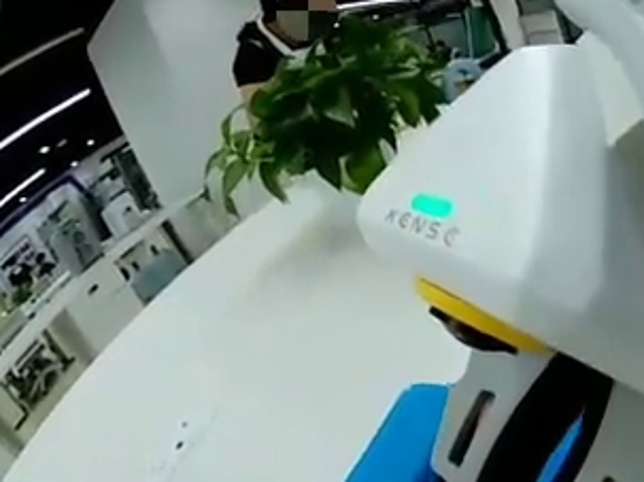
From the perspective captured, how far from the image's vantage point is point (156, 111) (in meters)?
2.923

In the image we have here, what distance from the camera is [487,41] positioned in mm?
1731

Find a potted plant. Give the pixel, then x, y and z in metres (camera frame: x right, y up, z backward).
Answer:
(339, 113), at (0.014, 0.159, -0.544)

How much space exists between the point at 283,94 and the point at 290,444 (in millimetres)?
474

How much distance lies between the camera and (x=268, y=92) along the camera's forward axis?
2.121ft

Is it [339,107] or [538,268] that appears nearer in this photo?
[538,268]

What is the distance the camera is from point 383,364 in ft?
1.275

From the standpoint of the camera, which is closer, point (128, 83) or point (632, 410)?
point (632, 410)

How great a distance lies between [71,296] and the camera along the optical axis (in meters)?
2.199

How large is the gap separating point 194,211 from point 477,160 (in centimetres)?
344.4

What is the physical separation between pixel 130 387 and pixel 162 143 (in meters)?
2.733

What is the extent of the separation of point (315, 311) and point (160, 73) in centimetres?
274.6

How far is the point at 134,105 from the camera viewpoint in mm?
2987

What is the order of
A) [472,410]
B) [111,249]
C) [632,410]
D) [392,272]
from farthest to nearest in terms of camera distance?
[111,249], [392,272], [472,410], [632,410]

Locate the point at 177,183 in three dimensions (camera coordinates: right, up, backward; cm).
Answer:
(-106.1, 46.3, -317.1)

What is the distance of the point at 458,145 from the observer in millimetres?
68

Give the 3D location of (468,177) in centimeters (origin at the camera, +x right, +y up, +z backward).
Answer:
(2.0, 1.0, -6.2)

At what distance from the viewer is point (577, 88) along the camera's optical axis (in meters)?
0.057
